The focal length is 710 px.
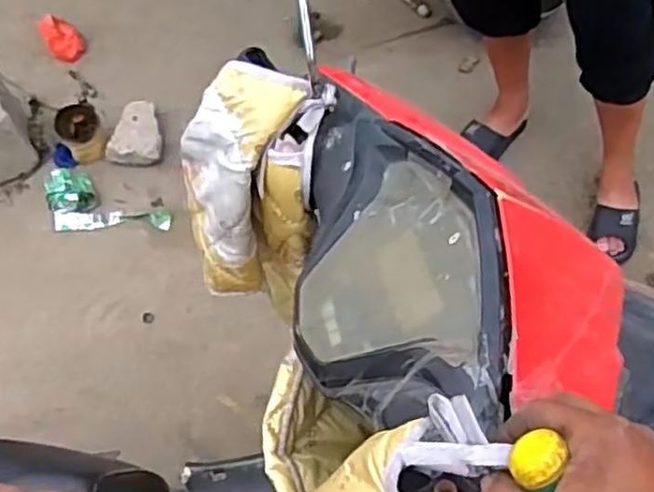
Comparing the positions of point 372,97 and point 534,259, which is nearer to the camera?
point 534,259

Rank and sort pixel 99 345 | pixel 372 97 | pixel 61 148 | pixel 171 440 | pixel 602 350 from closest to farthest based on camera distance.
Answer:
pixel 602 350 → pixel 372 97 → pixel 171 440 → pixel 99 345 → pixel 61 148

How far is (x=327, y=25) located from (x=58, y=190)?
0.68 metres

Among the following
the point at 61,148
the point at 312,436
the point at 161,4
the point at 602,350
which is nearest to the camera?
the point at 602,350

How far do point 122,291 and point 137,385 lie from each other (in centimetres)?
21.0

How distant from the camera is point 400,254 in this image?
504 millimetres

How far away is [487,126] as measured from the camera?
4.765 ft

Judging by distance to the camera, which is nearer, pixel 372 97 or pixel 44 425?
pixel 372 97

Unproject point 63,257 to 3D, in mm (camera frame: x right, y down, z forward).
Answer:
(-563, 28, 1556)

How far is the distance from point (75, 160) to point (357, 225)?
4.035 ft

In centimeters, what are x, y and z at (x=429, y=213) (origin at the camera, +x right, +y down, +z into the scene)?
(7.1, -2.2, 49.5)

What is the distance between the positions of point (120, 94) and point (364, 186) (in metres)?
1.30

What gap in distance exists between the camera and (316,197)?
590mm

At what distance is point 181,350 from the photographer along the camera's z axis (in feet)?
4.69

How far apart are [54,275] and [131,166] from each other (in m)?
0.28

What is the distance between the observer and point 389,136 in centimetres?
53.6

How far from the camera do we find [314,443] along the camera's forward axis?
2.295 ft

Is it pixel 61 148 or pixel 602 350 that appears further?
pixel 61 148

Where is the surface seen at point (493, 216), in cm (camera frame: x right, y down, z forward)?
(10.5, -1.8, 45.2)

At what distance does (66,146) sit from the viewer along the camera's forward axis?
5.273 ft

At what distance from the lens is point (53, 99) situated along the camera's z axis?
1719mm

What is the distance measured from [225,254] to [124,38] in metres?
1.26

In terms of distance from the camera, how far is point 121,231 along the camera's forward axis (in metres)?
1.56
